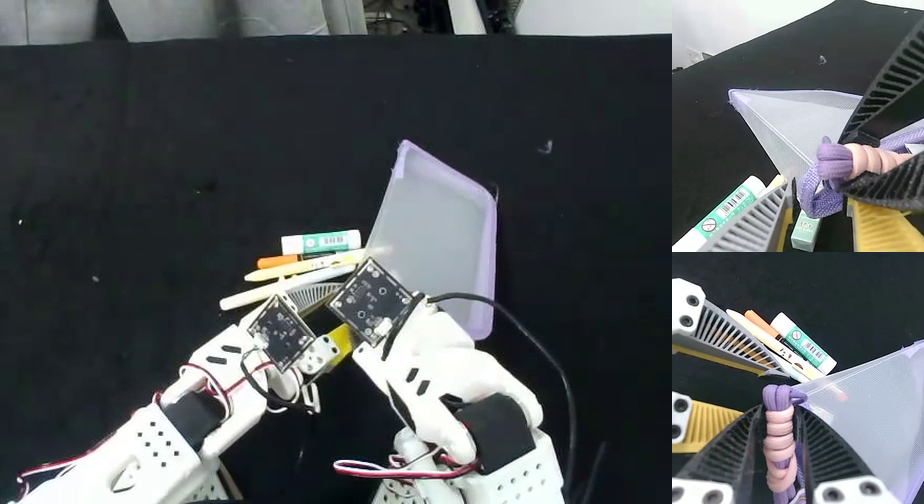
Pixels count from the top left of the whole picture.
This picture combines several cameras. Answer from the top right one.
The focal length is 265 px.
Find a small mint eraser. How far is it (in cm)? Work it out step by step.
Position in the image: (805, 230)
Edge pixels: (794, 228), (817, 235)
Span in pixels = √((817 − 794)² + (235 − 228)²) = 24 px
True span ≈ 1.8 cm
Depth = focal length × true span / span in pixels = 265 × 1.8 / 24 = 19.9 cm
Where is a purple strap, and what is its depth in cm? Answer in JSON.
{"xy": [814, 193], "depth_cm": 13.3}
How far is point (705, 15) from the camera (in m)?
1.19
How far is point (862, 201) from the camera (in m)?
0.10
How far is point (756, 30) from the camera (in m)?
1.06
